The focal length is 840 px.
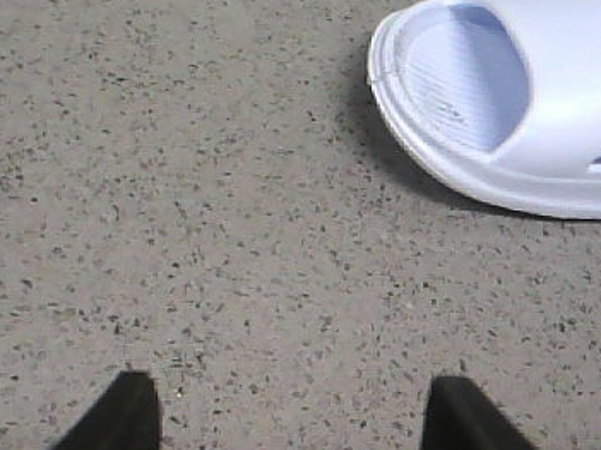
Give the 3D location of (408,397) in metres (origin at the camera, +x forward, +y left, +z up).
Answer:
(0.253, -0.032, -0.051)

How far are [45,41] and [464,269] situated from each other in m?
0.162

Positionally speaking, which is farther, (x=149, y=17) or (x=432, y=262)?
(x=149, y=17)

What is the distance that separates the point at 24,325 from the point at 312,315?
8.3 cm

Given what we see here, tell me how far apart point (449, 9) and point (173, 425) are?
18.9 centimetres

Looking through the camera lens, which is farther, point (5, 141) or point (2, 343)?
point (5, 141)

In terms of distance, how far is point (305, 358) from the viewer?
250 mm

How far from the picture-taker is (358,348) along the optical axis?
0.257 metres

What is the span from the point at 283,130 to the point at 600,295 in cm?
12.4

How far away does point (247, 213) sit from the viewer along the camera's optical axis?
27.2cm

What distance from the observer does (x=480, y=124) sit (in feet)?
0.966

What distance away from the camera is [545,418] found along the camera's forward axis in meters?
0.263

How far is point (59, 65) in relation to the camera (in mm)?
282

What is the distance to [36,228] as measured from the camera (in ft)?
0.811

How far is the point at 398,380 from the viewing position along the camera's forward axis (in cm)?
25.5

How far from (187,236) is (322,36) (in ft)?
0.367

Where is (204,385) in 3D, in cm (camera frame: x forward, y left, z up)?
(23.6, 2.7, -4.5)

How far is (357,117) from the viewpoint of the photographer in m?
0.310

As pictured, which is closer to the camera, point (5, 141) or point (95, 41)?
point (5, 141)

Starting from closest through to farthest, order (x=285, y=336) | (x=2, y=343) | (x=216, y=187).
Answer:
(x=2, y=343), (x=285, y=336), (x=216, y=187)

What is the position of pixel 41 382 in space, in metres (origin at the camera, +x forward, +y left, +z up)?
(0.224, 0.068, -0.041)

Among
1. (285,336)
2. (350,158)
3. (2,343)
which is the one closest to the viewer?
(2,343)

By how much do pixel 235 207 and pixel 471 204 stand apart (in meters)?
0.088
